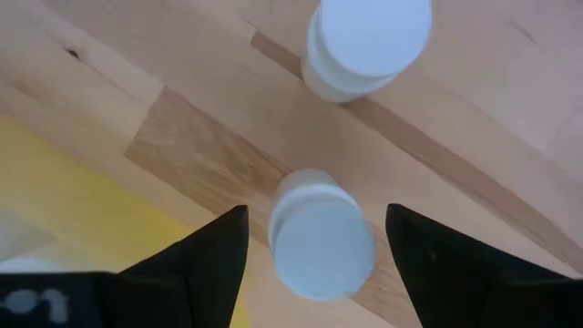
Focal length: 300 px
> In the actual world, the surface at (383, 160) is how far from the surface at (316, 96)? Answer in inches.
Best guess: 2.1 inches.
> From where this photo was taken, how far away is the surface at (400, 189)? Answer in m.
Estimated at 0.170 meters.
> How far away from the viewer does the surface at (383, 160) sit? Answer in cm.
Roughly 16.7 centimeters from the viewpoint.
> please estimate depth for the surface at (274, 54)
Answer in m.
Around 0.158 meters.
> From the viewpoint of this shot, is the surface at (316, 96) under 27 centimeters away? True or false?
True.
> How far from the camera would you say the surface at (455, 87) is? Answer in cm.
16.3 centimeters or so.
